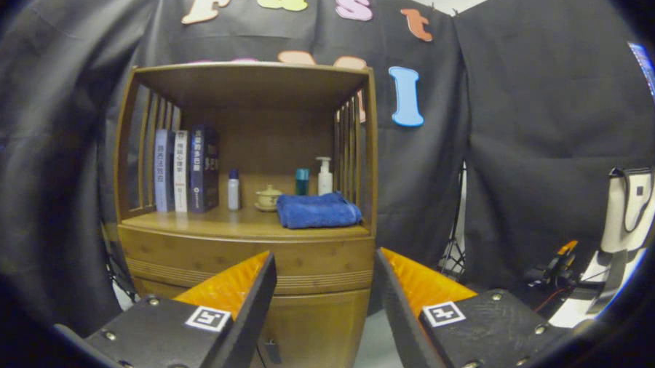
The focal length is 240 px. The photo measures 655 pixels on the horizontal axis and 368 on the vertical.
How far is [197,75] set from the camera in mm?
433

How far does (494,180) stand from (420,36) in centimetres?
88.9

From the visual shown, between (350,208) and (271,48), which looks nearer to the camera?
(350,208)

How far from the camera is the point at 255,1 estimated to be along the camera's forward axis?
719 mm

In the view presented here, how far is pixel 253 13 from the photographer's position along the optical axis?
73.0cm

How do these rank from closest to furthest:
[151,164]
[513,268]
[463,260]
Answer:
1. [151,164]
2. [513,268]
3. [463,260]

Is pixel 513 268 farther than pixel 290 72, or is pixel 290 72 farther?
pixel 513 268

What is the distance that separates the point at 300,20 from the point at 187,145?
765mm

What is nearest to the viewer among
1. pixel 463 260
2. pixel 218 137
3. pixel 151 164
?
pixel 151 164

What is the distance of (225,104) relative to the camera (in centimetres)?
67.6

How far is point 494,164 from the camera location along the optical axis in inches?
35.22

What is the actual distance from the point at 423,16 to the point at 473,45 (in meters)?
0.334

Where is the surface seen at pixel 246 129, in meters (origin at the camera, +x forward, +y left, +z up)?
(0.751, 0.274, 0.206)

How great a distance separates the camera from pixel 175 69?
385 millimetres

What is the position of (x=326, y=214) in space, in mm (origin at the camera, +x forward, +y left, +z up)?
(497, 2, -75)

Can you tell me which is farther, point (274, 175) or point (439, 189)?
point (439, 189)

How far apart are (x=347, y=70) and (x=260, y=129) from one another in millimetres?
412

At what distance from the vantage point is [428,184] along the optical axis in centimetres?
98.3

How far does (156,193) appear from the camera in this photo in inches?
21.00

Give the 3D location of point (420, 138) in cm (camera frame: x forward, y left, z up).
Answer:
(95.4, -40.1, 21.8)

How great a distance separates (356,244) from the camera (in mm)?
454

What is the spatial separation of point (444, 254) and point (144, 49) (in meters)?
1.889

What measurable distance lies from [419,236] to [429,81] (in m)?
0.840
